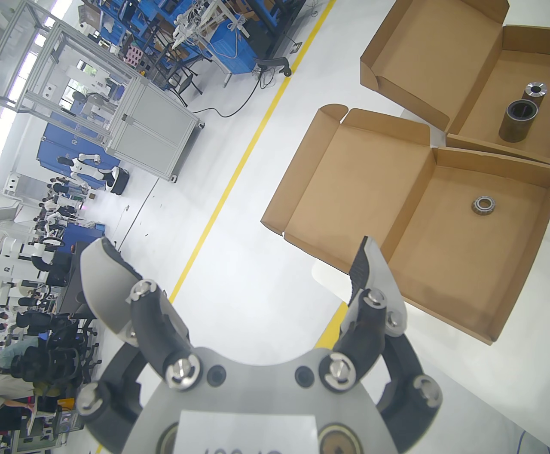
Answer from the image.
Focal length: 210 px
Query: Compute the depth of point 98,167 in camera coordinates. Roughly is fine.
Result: ~4.1 m.
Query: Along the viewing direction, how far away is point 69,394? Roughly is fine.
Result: ~2.4 m.
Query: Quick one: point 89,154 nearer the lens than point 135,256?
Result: No.
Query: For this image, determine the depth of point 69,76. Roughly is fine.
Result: ~1.8 m.
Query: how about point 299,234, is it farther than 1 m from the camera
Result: No.
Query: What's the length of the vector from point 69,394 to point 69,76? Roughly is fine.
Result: ~3.7 m.
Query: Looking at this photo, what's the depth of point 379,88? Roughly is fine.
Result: ~0.4 m.
